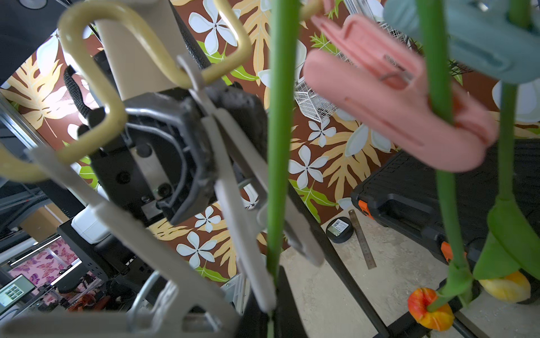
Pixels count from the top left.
Would the surface at <329, 153> be farther from the viewpoint than the surface at <83, 51>? Yes or no? -> yes
Depth to the surface at <58, 93>, please. -> 57.5 cm, roughly.
how far the surface at <91, 84> from the surface at <341, 151> -> 67.9 cm or so.
Assess if the surface at <341, 151> is at a larger distance from the camera than the surface at <283, 293>. Yes or no? -> yes
